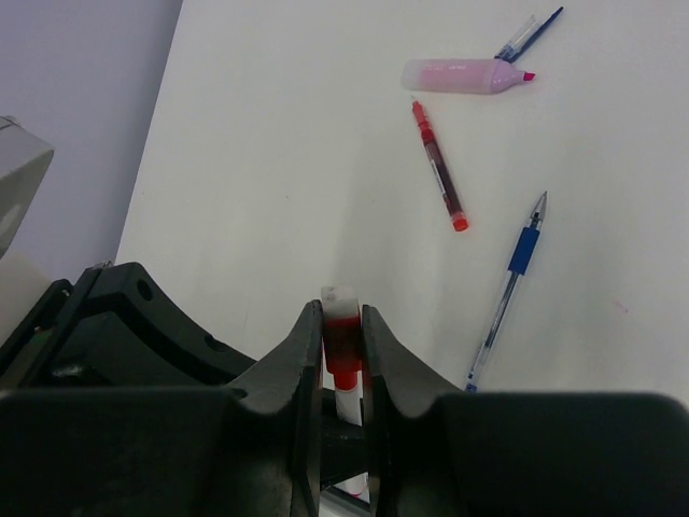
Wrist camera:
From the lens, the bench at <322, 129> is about 39.1 centimetres away.
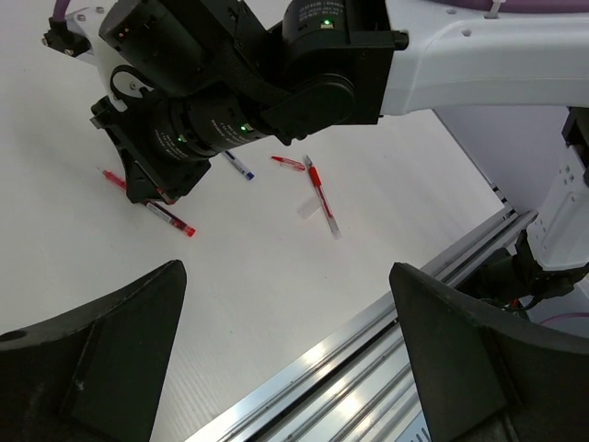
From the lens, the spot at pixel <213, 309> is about 37.2 centimetres away.
